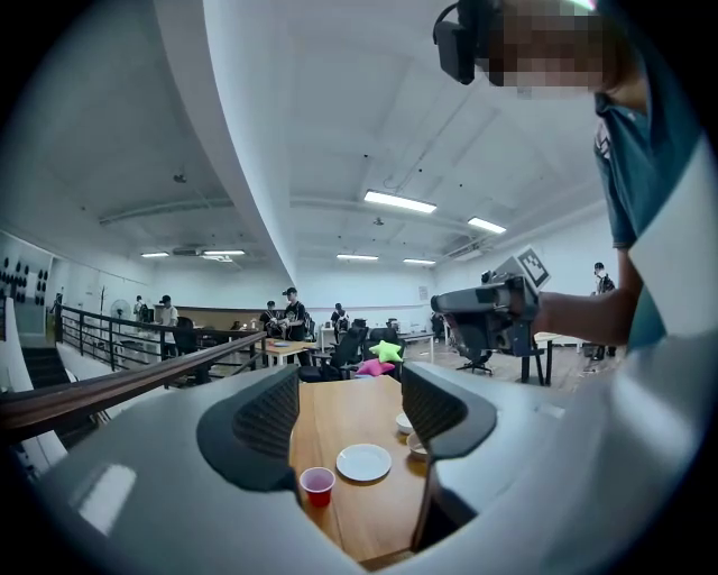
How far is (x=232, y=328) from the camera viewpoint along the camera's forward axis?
4.954m

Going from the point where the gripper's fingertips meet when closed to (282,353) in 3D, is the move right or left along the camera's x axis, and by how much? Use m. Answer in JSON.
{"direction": "left", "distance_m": 0.962}

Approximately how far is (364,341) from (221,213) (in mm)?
4169

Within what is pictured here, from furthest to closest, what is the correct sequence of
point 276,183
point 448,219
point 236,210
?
point 448,219, point 236,210, point 276,183

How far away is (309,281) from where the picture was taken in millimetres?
5908

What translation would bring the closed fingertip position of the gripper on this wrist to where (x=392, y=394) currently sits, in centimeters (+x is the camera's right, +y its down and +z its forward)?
(19.2, 54.8, 71.9)

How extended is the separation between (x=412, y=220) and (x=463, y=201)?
1.415 meters

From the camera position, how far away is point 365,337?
7.761ft

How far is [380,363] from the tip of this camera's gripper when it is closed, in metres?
1.782

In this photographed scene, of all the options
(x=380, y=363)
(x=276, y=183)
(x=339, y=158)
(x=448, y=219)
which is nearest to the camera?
(x=380, y=363)

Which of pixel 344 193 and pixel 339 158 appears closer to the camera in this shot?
pixel 339 158

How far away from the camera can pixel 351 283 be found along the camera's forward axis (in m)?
6.179

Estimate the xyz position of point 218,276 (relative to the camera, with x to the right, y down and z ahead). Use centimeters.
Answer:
(-491.6, -31.7, 508.7)

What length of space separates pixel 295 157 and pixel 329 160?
563 mm

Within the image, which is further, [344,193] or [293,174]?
[344,193]

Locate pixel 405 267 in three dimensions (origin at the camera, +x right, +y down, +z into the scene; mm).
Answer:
(2022, -727, 6694)

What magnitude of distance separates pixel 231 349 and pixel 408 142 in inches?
134.57

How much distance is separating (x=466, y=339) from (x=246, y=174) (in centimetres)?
155.4

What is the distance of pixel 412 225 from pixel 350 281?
291.2cm

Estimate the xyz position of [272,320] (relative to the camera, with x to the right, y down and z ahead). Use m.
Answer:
(-1.815, 0.759, 3.420)

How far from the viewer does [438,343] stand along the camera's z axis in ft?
19.657

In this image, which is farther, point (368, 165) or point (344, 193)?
point (344, 193)

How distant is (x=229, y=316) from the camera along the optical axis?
5032 mm

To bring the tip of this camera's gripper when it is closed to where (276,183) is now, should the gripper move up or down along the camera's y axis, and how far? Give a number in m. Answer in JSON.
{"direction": "up", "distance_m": 1.477}

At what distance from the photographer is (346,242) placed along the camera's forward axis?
5222mm

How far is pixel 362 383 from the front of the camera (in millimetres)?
1016

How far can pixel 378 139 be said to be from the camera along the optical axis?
2121mm
